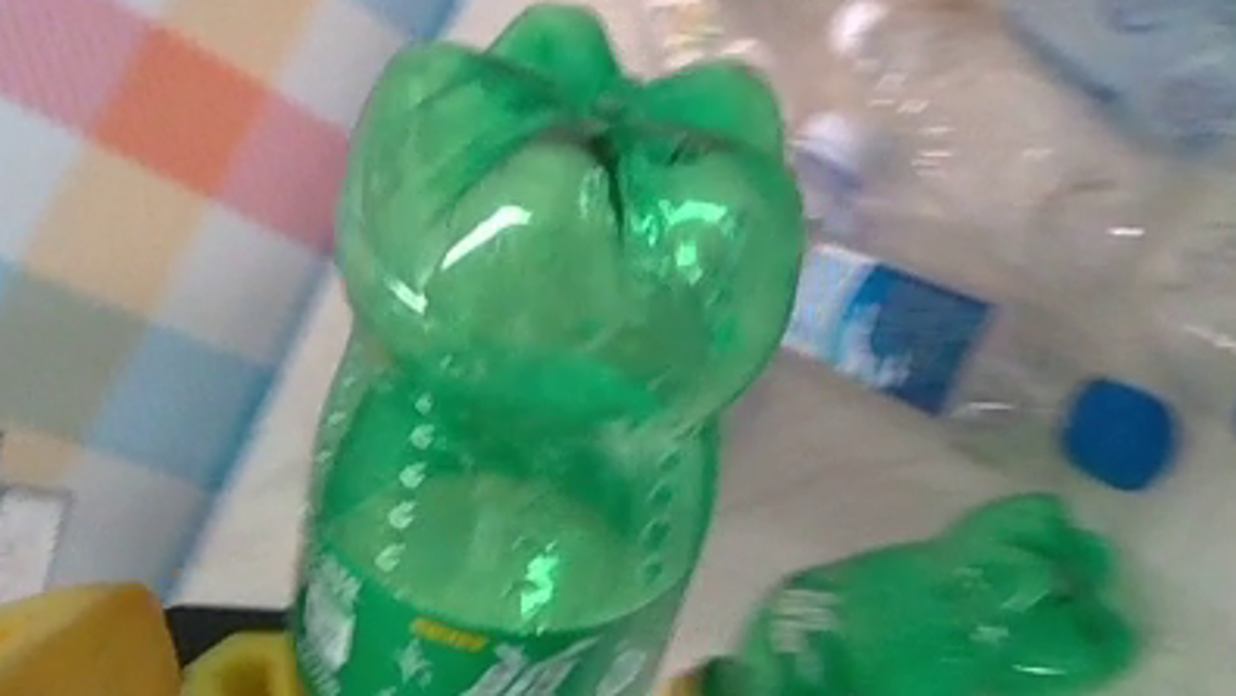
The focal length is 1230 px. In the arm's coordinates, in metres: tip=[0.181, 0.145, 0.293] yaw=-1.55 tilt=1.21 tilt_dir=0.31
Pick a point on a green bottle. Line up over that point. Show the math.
Green bottle: pixel (566, 241)
Where the gripper would land: below the picture
Offset right in the picture ≈ -0.032 m
Offset up in the picture ≈ 0.053 m
Picture right, in the arm's axes = (cos(yaw), sin(yaw)) = (cos(-1.55), sin(-1.55)) = (0.021, -1.000)
Picture up, in the arm's axes = (-sin(yaw), cos(yaw)) = (1.000, 0.021)
Move = offset right × picture right + offset up × picture up = -0.032 × (0.021, -1.000) + 0.053 × (1.000, 0.021) = (0.052, 0.033) m
Target = tip + move = (0.181, 0.145) + (0.052, 0.033) = (0.233, 0.178) m
Length of the move = √(0.052² + 0.033²) = 0.062 m
Already lined up (within 0.02 m)? 0.062 ≥ 0.02, so no
